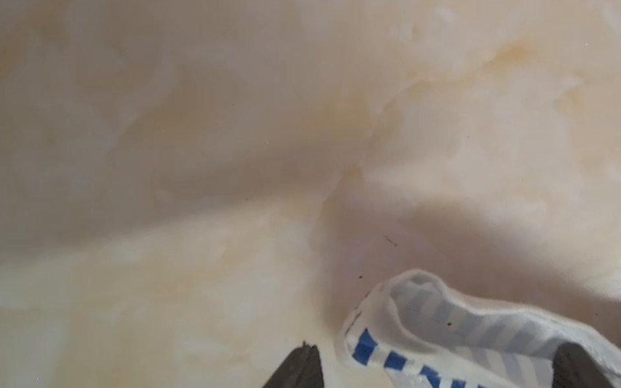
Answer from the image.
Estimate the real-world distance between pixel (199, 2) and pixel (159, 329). 9.0 centimetres
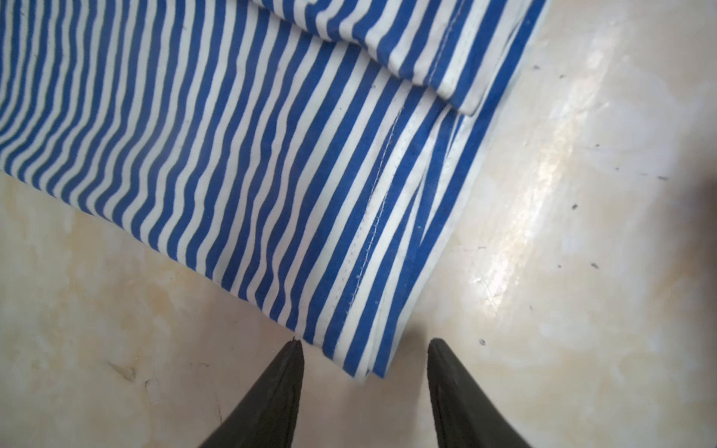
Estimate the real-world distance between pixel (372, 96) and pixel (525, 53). 5.4 centimetres
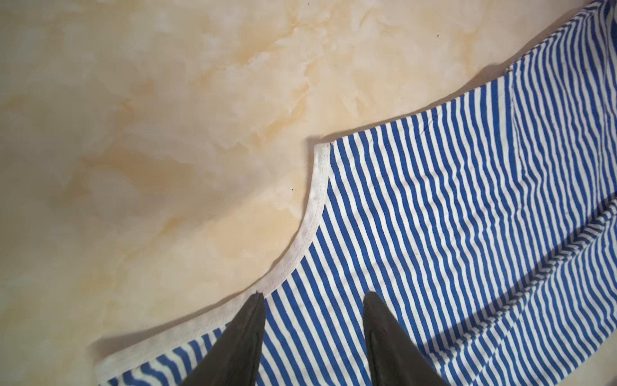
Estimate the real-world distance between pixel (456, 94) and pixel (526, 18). 9.6 centimetres
